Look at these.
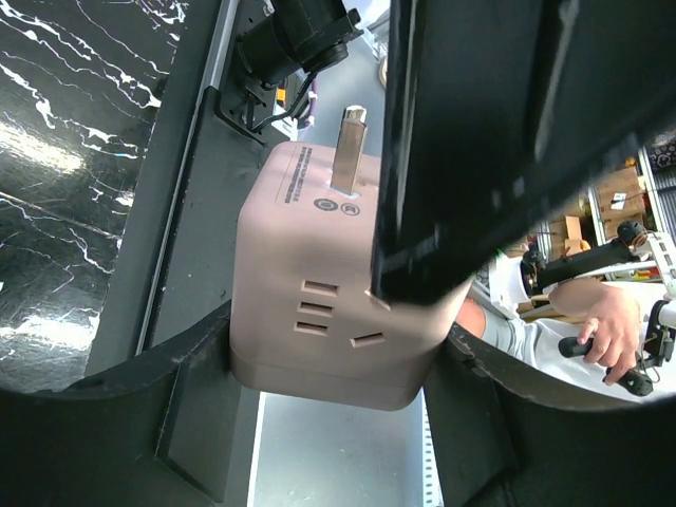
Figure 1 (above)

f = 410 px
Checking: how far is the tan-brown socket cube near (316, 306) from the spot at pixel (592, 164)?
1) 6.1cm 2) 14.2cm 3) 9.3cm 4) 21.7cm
1
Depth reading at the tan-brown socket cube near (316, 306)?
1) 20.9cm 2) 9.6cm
2
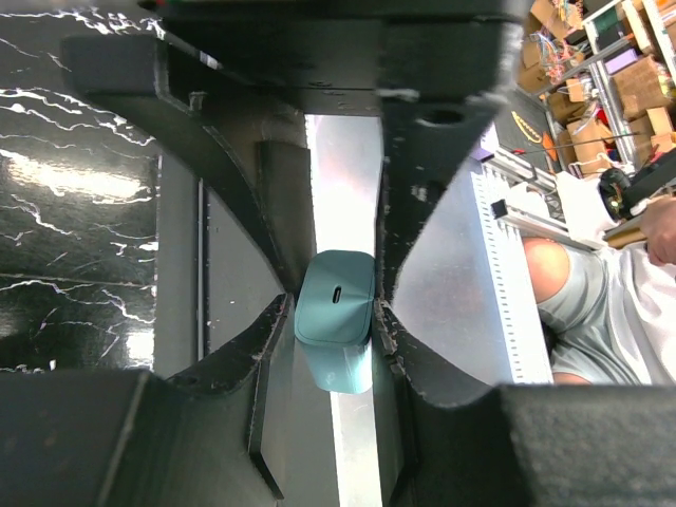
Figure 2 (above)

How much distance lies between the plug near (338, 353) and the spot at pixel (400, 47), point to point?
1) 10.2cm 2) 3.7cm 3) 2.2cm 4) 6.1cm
1
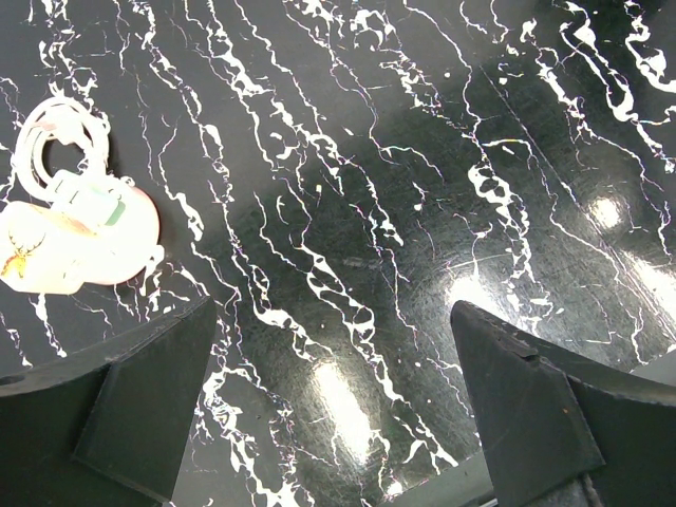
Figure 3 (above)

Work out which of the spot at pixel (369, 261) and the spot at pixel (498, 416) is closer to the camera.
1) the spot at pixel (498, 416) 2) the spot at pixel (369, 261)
1
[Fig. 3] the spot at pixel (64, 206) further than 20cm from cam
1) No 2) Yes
2
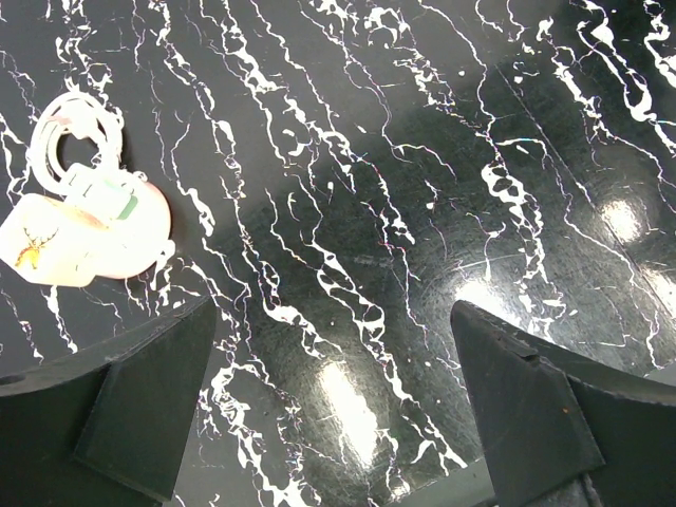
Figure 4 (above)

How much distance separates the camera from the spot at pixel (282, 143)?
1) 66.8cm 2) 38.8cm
2
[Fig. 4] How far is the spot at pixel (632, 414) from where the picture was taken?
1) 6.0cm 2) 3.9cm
1
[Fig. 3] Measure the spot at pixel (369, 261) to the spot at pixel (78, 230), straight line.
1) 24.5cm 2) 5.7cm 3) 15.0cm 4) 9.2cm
1
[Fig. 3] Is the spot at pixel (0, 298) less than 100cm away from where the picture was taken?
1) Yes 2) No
1
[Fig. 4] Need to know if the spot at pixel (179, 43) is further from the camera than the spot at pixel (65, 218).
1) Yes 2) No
1
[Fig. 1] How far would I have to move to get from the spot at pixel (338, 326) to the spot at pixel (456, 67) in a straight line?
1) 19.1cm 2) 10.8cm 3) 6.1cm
3
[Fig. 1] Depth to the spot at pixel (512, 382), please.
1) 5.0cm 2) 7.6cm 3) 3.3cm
2
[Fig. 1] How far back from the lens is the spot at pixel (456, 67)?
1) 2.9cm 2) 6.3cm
2
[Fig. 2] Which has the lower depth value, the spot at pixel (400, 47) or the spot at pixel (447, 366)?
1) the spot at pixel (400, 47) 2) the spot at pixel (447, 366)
1
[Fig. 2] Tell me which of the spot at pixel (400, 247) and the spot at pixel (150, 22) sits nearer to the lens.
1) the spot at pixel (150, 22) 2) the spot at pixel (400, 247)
2
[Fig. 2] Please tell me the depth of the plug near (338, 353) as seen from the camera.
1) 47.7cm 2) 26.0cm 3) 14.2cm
3
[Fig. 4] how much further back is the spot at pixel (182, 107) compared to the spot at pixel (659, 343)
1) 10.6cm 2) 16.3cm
1
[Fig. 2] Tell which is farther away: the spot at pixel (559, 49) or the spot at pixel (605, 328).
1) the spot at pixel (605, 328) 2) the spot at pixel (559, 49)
2
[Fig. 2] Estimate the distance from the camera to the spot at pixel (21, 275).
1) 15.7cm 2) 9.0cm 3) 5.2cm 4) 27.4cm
4
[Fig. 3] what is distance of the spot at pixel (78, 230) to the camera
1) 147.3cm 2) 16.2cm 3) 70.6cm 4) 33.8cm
4
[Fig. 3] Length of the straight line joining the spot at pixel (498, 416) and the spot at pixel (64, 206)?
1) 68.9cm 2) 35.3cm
2
